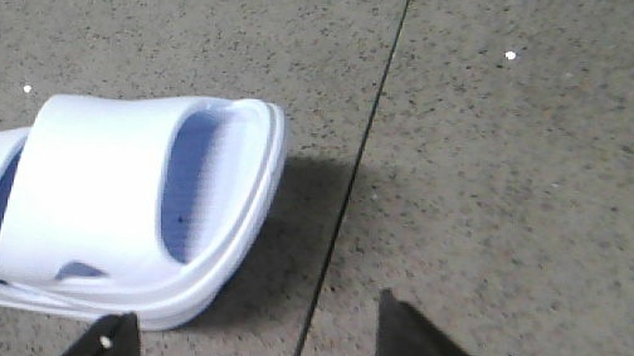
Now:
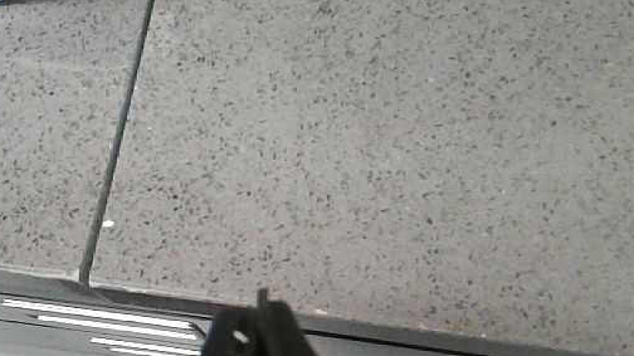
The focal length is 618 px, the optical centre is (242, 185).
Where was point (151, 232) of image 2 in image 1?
out of view
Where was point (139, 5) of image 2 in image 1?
[286, 350]
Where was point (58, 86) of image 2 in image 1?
out of view
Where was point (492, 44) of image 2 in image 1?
out of view
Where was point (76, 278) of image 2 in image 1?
out of view
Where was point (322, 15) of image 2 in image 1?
out of view
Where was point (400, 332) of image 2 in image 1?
out of view
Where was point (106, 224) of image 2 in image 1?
out of view
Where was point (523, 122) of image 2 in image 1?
out of view
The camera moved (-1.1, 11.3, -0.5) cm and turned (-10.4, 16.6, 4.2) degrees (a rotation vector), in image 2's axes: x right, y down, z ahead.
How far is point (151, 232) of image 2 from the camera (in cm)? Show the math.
Match in image 1: out of view, so can't triangulate
Estimated depth ≈ 26.0 cm
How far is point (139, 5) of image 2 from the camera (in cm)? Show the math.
Match in image 1: (286, 350)
Lens distortion: small
Without the rotation = (286, 350) rotated by (10.4, -16.6, -4.2) degrees = (114, 239)
Parallax in y = 239 - 5 = 234 px
Pixels from centre = 239 - 185 = 54 px
Depth = (focal length * move down - pixels from centre * move ahead) / parallax = (618 * 11.3 - 54 * (-0.5)) / 234 = (6983.4 - (-27)) / 234 = 7010.4 / 234 = 30.0 cm
